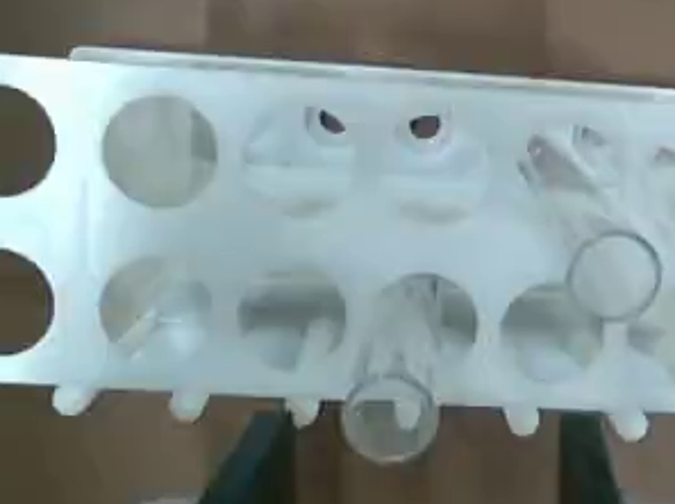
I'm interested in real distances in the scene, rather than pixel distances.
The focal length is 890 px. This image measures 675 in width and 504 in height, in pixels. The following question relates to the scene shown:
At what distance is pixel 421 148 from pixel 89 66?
0.225ft

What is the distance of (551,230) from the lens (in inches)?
7.14

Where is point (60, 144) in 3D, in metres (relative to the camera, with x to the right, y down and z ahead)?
(-0.055, -0.022, 0.186)

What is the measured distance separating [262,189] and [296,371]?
0.132 ft

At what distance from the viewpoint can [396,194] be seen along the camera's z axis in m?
0.185

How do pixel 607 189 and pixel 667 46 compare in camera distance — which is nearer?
pixel 607 189

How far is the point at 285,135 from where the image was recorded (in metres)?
0.192

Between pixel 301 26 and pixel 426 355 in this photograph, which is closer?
pixel 426 355

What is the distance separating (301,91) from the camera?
18.0 cm

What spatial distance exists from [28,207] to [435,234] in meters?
0.083

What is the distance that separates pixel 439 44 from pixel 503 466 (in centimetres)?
14.2

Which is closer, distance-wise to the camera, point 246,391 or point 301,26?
point 246,391

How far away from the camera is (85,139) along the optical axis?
0.608 feet

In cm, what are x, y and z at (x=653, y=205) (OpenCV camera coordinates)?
(6.6, -1.0, 17.8)

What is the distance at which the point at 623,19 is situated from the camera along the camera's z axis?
0.261 meters

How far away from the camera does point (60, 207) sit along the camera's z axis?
0.620 feet

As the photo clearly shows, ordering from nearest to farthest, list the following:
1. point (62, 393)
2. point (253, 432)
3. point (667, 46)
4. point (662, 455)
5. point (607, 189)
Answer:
1. point (253, 432)
2. point (607, 189)
3. point (62, 393)
4. point (667, 46)
5. point (662, 455)

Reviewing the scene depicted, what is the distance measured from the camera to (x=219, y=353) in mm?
195

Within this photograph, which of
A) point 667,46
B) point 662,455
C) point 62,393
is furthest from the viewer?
point 662,455

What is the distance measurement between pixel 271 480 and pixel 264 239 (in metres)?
0.058

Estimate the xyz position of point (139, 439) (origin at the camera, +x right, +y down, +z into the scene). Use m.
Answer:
(-0.062, 0.060, 0.305)

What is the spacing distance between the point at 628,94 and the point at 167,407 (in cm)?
17.8

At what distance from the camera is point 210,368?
0.643 feet
